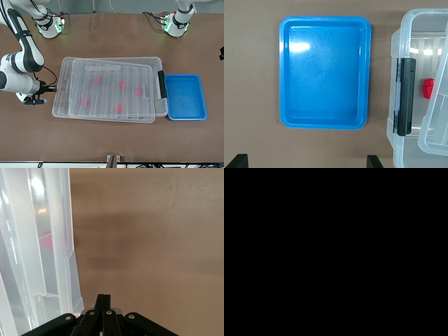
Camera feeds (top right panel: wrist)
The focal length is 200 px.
fingertip move to the black latch near [405, 96]: 8 in right, 1 in up, 11 in forward
camera depth of the box near [402, 161]: 19 in
lateral move to align with the box near [402, 161]: 8 in right
